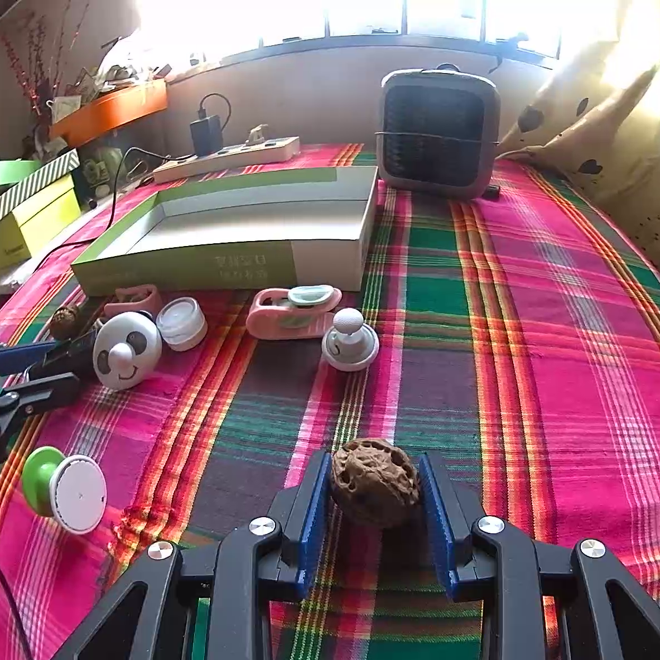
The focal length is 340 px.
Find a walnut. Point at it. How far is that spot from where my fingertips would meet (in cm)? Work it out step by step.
Where the fingertips would meet: pixel (374, 468), depth ≈ 12.9 cm
Walnut: pixel (375, 489), depth ≈ 9.9 cm
Forward = object depth − fingertip depth = 9.9 − 12.9 = -3.0 cm
Right of the fingertips ≈ 0.0 cm
Down from the fingertips ≈ -0.2 cm
Total distance = √(forward² + right² + down²) = √((-3.0)² + 0.0² + (-0.2)²) = 3.0 cm
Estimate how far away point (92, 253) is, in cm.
21.0
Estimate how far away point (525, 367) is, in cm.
16.2
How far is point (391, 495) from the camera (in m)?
0.098
